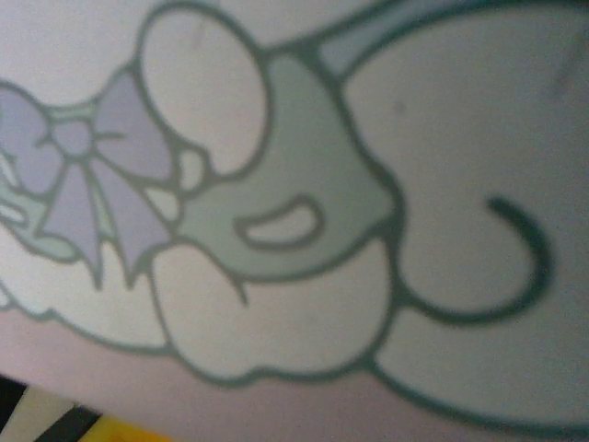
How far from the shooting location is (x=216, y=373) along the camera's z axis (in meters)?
0.073
